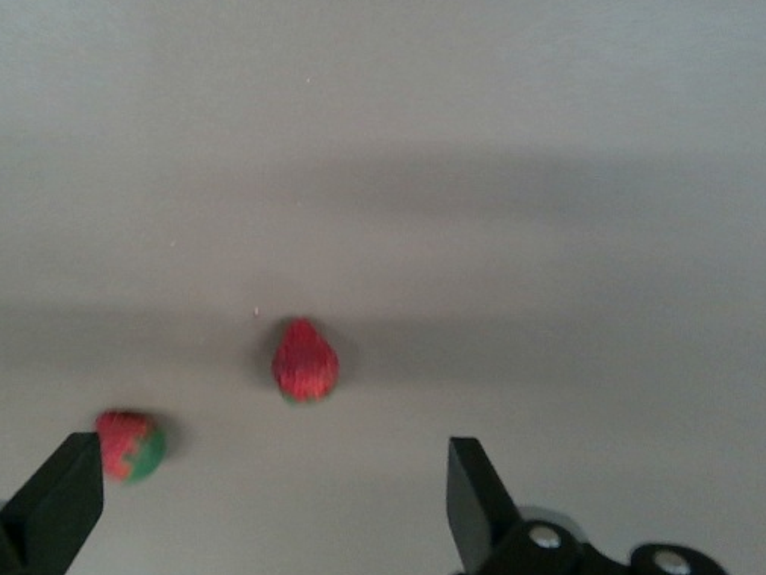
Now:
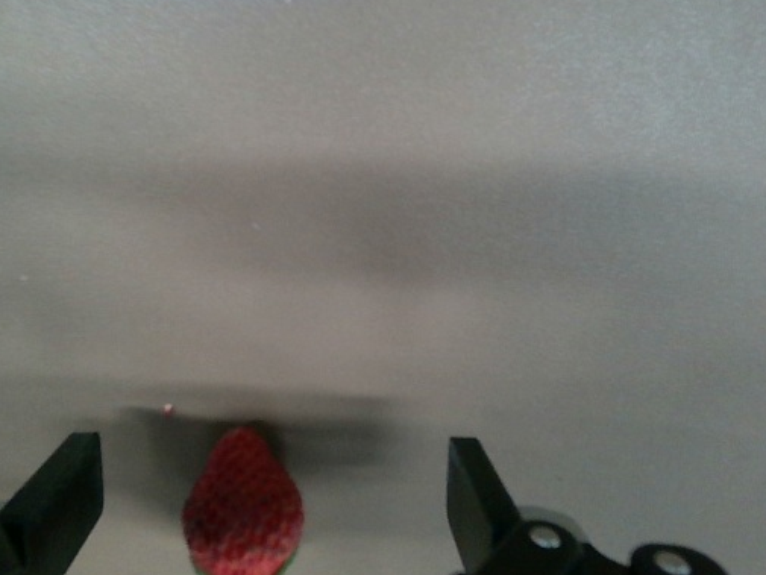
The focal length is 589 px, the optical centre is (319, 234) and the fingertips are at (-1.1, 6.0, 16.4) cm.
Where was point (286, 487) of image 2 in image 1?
[329, 348]
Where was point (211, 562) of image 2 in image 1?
[291, 385]
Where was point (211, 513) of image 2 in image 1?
[288, 361]
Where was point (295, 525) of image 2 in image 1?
[334, 367]
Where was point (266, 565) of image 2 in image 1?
[321, 386]
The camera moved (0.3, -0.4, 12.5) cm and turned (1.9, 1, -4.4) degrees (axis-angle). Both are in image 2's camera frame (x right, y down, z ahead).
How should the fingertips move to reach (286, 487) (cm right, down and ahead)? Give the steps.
In image 1: (329, 348)
Lens distortion: small
Without the rotation = (329, 348) rotated by (-1.9, -1, 4.4) degrees = (309, 368)
Parallax in y = 368 - 487 = -119 px
Pixels from centre = 368 - 234 = 134 px
Depth = (focal length * move down - pixels from centre * move ahead) / parallax = (589 * (-0.4) - 134 * 12.5) / (-119) = (-235.6 - 1675) / (-119) = -1910.6 / (-119) = 16.1 cm
Right of the camera = (x - centre x) * depth / focal length = (286 - 319) * 16.1 / 589 = -0.9 cm
Down from the camera = (y - centre y) * depth / focal length = (487 - 234) * 16.1 / 589 = 6.9 cm
Offset = (right, down, depth) - fingertips = (-0.9, 6.9, 16.1) - (-1.1, 6.0, 16.4) = (0.2, 0.9, -0.3) cm
Between the fingers? yes
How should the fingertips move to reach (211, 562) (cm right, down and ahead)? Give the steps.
In image 1: (291, 385)
Lens distortion: small
Without the rotation = (291, 385) rotated by (-1.9, -1, 4.4) degrees = (268, 403)
Parallax in y = 403 - 562 = -159 px
Pixels from centre = 403 - 234 = 169 px
Depth = (focal length * move down - pixels from centre * move ahead) / parallax = (589 * (-0.4) - 169 * 12.5) / (-159) = (-235.6 - 2112.5) / (-159) = -2348.1 / (-159) = 14.8 cm
Right of the camera = (x - centre x) * depth / focal length = (211 - 319) * 14.8 / 589 = -2.7 cm
Down from the camera = (y - centre y) * depth / focal length = (562 - 234) * 14.8 / 589 = 8.2 cm
Offset = (right, down, depth) - fingertips = (-2.7, 8.2, 14.8) - (-1.1, 6.0, 16.4) = (-1.6, 2.2, -1.6) cm
Between the fingers? no
